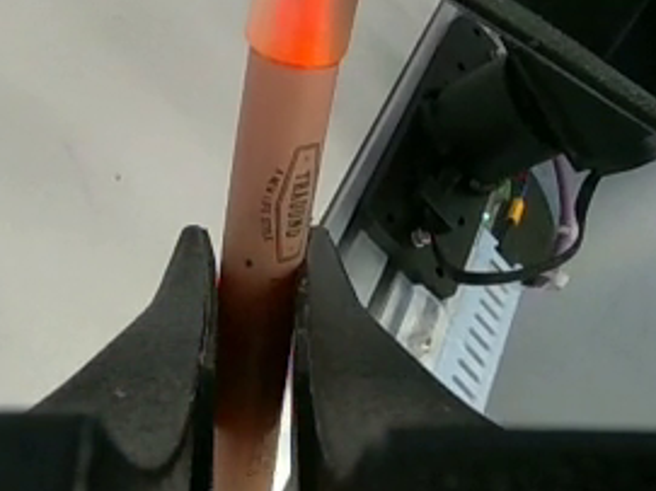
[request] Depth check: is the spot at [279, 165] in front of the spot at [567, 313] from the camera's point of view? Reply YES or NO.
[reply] YES.
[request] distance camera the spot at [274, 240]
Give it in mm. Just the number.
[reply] 119
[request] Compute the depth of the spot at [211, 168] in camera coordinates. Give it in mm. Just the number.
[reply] 431
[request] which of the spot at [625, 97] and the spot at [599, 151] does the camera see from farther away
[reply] spot at [599, 151]
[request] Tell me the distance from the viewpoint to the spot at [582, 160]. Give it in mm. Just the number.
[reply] 473
